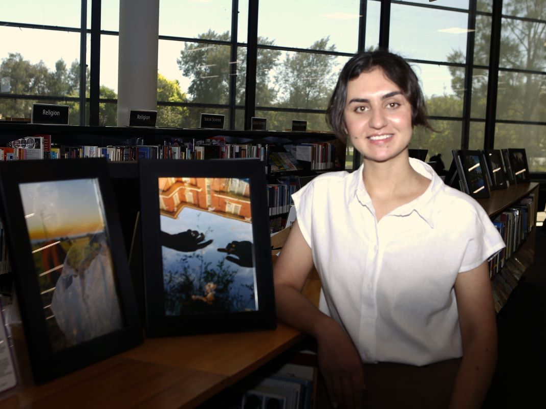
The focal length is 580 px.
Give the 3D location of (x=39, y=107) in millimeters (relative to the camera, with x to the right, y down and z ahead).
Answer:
(-2147, -897, 5323)

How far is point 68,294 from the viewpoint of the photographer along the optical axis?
1.24 meters

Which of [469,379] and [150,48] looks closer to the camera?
[469,379]

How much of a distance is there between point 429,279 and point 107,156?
4.40m

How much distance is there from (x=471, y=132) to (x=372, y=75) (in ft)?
37.4

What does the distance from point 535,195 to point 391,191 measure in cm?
556

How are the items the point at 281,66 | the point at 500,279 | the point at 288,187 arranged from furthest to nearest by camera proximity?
1. the point at 281,66
2. the point at 288,187
3. the point at 500,279

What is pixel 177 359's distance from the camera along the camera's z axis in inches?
52.1

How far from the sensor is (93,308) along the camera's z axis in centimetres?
128

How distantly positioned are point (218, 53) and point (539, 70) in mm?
7671

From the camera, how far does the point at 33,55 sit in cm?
804

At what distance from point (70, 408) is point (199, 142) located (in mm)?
5724

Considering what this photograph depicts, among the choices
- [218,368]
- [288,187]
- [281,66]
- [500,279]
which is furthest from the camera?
[281,66]

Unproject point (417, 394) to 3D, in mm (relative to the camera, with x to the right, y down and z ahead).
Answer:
(412, 543, 1652)

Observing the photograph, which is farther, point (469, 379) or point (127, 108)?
point (127, 108)

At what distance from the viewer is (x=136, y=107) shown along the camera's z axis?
8.07 m

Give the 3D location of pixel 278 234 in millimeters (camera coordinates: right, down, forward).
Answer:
(28, 148, 2853)

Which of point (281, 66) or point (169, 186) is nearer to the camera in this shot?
point (169, 186)

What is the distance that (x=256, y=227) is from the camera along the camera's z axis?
4.93 feet

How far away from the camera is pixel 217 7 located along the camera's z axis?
9.44 m

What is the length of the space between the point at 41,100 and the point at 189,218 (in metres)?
7.56

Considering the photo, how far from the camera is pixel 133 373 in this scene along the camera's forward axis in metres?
1.24

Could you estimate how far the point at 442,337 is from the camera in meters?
1.64
